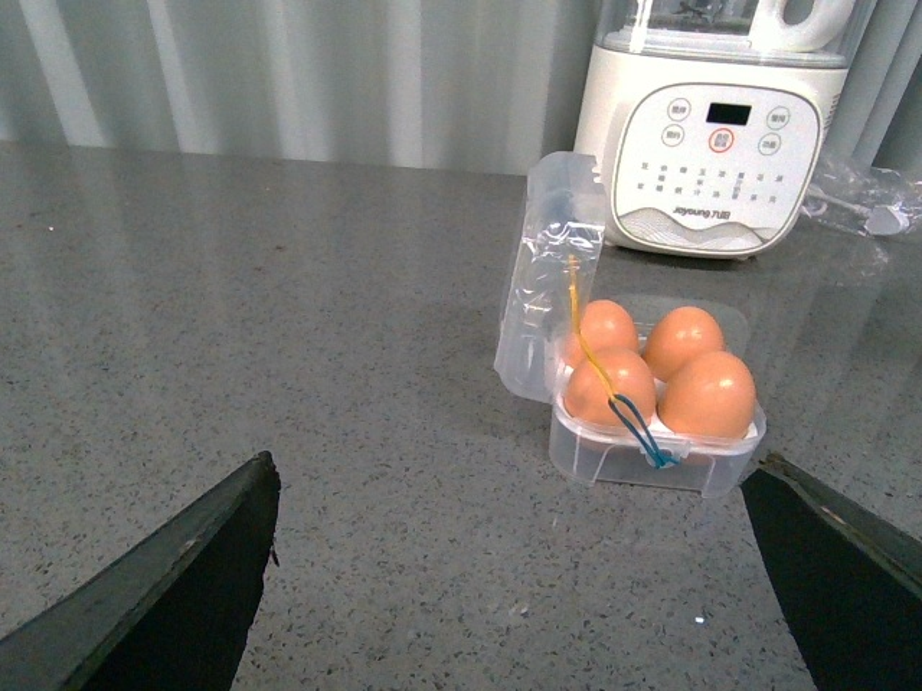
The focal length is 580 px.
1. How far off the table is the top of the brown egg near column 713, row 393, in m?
About 0.064 m.
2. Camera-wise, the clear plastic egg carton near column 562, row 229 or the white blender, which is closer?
The clear plastic egg carton.
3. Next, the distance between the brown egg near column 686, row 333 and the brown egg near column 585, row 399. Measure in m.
About 0.075 m.
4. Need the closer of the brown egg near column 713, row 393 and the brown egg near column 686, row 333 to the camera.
The brown egg near column 713, row 393.
